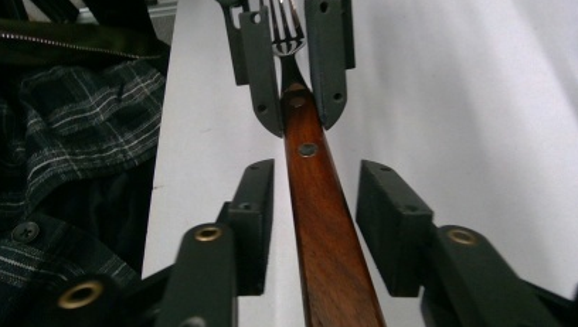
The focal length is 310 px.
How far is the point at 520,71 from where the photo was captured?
184mm

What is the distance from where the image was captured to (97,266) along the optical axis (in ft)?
0.74

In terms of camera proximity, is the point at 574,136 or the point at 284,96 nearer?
the point at 284,96

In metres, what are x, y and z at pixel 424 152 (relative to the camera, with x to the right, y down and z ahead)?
(0.075, -0.006, 0.170)

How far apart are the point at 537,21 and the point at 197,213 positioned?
0.24 m

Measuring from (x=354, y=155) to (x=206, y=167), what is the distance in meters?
0.09

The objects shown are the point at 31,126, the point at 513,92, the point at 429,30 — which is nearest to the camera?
the point at 513,92

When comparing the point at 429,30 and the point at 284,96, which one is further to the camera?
the point at 429,30

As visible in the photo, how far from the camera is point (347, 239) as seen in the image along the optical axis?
6.7 cm

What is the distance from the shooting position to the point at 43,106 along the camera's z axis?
0.24m

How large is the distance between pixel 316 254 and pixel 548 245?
14.3 centimetres

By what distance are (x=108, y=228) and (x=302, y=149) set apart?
20.4cm

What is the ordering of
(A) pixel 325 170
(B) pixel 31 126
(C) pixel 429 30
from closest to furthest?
(A) pixel 325 170
(C) pixel 429 30
(B) pixel 31 126

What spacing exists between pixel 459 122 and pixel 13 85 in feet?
1.09

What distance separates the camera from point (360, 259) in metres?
0.06

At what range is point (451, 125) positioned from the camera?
6.89 inches

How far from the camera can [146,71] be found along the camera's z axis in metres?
0.27

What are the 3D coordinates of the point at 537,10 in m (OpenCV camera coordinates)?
(0.162, -0.100, 0.201)

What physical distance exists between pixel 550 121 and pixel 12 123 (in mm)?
371

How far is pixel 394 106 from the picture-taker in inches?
7.23

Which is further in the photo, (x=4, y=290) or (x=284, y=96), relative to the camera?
(x=4, y=290)

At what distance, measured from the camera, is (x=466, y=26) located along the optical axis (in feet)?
0.66

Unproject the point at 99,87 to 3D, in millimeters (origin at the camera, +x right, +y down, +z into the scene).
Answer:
(-161, -65, 259)
